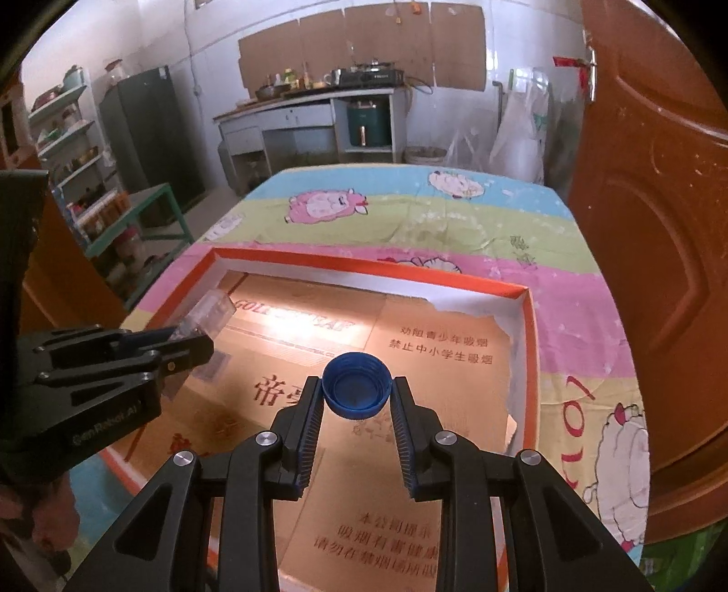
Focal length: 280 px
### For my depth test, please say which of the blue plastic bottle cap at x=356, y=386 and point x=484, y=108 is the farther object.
point x=484, y=108

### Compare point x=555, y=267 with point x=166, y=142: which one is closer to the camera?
point x=555, y=267

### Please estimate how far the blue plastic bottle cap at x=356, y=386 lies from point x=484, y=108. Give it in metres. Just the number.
1.93

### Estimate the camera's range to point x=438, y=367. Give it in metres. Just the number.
0.18

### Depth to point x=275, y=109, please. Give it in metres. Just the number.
1.26

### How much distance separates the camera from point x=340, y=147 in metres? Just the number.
1.43

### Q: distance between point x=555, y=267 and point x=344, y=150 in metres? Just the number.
1.53

